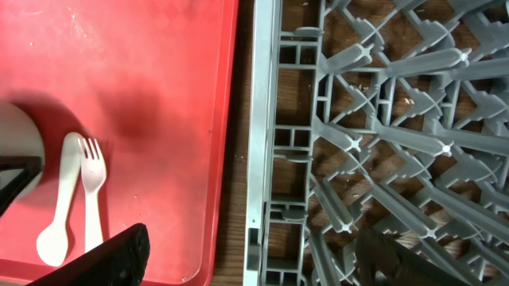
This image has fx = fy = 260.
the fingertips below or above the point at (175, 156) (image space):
Below
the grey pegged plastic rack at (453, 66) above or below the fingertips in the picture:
Above
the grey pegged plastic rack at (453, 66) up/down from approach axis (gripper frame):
5.0 centimeters up
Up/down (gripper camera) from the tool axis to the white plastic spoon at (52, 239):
Down
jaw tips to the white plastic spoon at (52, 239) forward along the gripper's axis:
13.5 centimeters
